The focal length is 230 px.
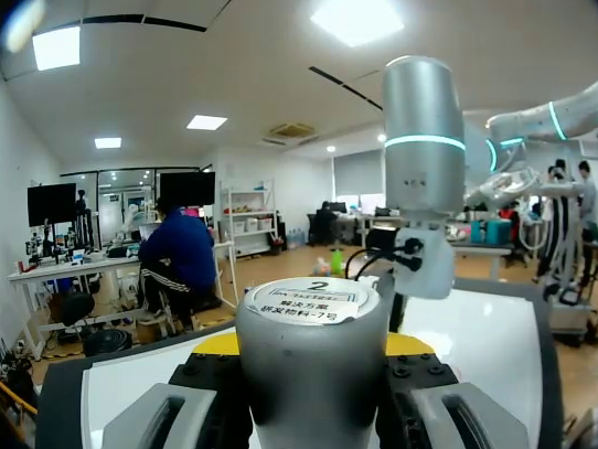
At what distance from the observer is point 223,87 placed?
2536mm

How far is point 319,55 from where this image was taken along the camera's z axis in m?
2.007

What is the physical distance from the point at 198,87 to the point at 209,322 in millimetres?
2757

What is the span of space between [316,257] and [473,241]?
3516 mm

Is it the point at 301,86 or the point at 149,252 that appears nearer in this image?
the point at 149,252

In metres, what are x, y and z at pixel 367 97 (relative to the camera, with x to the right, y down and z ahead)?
(0.968, -1.871, 2.951)

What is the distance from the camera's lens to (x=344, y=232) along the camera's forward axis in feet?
18.590

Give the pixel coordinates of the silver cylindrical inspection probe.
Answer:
(312, 359)

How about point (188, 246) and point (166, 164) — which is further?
point (166, 164)

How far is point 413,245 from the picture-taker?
0.698 ft

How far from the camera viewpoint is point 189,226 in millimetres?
1556

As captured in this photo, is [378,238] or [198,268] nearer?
[378,238]

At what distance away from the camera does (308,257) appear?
15.445 ft

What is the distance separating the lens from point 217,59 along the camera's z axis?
6.265ft

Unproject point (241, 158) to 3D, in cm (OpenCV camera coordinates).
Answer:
(-134.3, -151.9, 511.9)

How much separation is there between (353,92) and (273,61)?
1.264 metres

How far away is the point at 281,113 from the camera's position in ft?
11.577

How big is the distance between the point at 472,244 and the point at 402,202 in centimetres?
148.4
